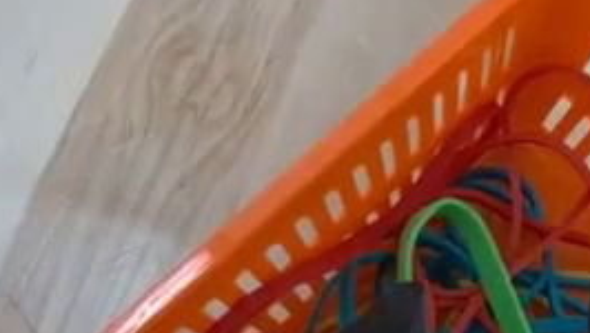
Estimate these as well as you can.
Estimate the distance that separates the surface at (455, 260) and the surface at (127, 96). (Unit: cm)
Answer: They're about 9.2 cm apart.
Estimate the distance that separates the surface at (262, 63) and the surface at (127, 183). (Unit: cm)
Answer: They're about 4.5 cm apart.
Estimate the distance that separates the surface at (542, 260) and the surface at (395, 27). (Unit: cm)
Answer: They're about 7.4 cm apart.
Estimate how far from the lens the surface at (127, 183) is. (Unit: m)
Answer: The camera is 0.186 m from the surface at (127, 183).
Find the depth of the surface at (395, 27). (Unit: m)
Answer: Around 0.192 m.
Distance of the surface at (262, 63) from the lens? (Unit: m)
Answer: The camera is 0.192 m from the surface at (262, 63).
